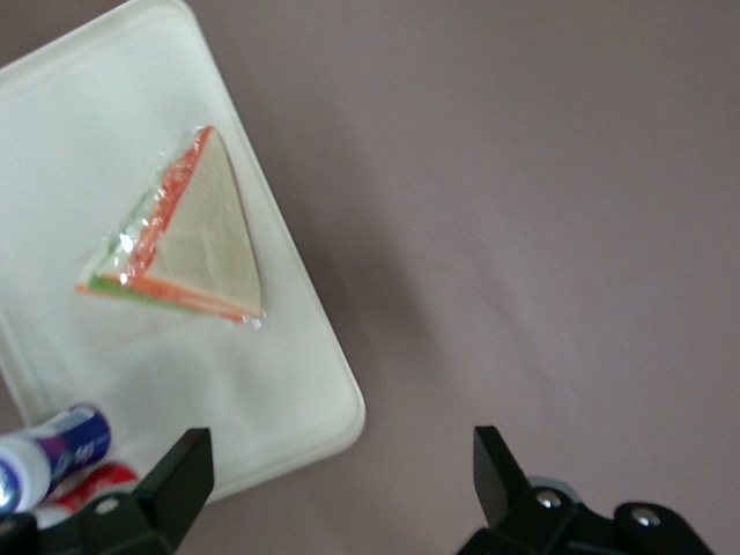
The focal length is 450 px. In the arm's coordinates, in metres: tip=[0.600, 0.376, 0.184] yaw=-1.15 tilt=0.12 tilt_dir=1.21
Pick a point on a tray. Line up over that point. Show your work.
Tray: at (111, 93)
Going straight down, the gripper lands at: (385, 334)
Offset right in the picture ~ -0.213 m
Offset up in the picture ~ 0.196 m
Picture right, in the arm's axes = (cos(yaw), sin(yaw)) = (cos(-1.15), sin(-1.15)) = (0.408, -0.913)
Picture up, in the arm's axes = (-sin(yaw), cos(yaw)) = (0.913, 0.408)
Move = offset right * picture right + offset up * picture up = -0.213 * (0.408, -0.913) + 0.196 * (0.913, 0.408) = (0.092, 0.274) m
New position = tip + move = (0.600, 0.376) + (0.092, 0.274) = (0.692, 0.650) m
Distance to move = sqrt(0.092**2 + 0.274**2) = 0.289 m
Already lined up (within 0.02 m)? 0.289 >= 0.02, so no
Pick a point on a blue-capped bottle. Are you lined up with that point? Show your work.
Blue-capped bottle: at (39, 456)
Going straight down, the gripper lands at: (385, 334)
Offset right in the picture ~ -0.230 m
Offset up in the picture ~ -0.068 m
Picture right, in the arm's axes = (cos(yaw), sin(yaw)) = (cos(-1.15), sin(-1.15)) = (0.408, -0.913)
Picture up, in the arm's axes = (-sin(yaw), cos(yaw)) = (0.913, 0.408)
Move = offset right * picture right + offset up * picture up = -0.230 * (0.408, -0.913) + (-0.068) * (0.913, 0.408) = (-0.156, 0.182) m
New position = tip + move = (0.600, 0.376) + (-0.156, 0.182) = (0.444, 0.558) m
Distance to move = sqrt((-0.156)**2 + 0.182**2) = 0.240 m
Lined up (within 0.02 m)? 0.240 >= 0.02, so no
